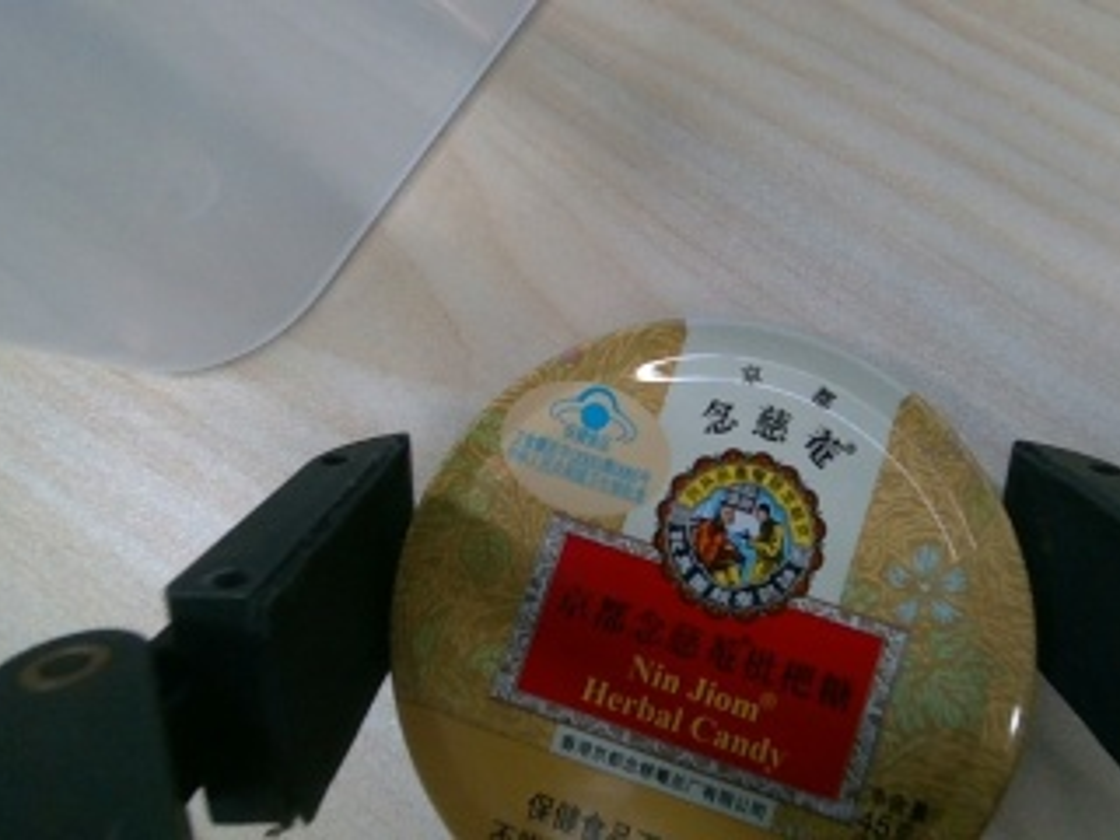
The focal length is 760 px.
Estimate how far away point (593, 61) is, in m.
0.11
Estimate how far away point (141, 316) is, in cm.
11.4
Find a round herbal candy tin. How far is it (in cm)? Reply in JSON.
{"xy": [715, 607], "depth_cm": 8.3}
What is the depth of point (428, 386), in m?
0.11
